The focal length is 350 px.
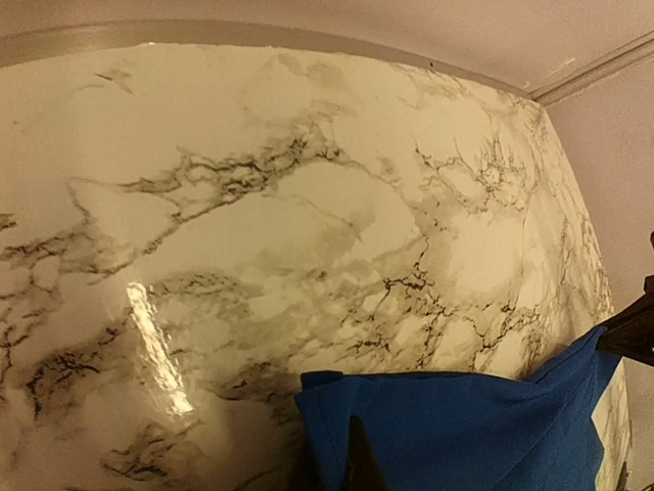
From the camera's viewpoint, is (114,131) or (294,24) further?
(294,24)

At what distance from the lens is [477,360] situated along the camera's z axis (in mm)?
186

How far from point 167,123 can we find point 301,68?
83 millimetres

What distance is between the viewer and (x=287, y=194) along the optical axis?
13.9cm

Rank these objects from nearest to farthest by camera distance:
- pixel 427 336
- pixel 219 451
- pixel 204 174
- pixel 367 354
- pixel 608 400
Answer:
pixel 219 451
pixel 204 174
pixel 367 354
pixel 427 336
pixel 608 400

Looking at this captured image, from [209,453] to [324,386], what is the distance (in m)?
0.047

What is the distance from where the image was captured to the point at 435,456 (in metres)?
0.145

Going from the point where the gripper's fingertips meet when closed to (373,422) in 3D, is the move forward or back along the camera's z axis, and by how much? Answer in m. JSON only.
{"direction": "forward", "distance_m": 0.037}

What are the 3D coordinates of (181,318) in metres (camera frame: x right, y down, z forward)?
(-0.049, 0.021, 0.103)

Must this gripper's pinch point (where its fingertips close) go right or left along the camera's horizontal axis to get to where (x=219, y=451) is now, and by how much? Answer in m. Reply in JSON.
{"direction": "left", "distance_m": 0.039}

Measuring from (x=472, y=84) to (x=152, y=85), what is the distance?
11.70 inches

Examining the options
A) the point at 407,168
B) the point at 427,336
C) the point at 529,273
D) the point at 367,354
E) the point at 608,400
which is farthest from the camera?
the point at 608,400

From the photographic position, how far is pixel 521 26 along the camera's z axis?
25.8 cm

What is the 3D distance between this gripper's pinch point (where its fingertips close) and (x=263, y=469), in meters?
0.036

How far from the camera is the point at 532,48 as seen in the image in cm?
31.5

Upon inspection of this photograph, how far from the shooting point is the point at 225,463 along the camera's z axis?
0.097m

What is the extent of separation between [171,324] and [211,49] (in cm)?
12.2

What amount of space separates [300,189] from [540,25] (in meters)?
0.331

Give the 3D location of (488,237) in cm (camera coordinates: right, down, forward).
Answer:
(11.0, -1.0, 22.7)

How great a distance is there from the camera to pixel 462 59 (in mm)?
307

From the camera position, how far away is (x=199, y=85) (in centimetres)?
12.7

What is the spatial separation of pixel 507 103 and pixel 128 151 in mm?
399

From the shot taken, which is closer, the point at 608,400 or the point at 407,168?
the point at 407,168

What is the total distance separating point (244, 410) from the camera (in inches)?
4.19

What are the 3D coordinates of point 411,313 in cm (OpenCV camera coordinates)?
(3.8, 3.0, 16.3)

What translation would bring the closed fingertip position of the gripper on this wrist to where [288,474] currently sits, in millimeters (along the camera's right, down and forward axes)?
(-17, 28, 15)

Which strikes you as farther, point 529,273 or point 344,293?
point 529,273
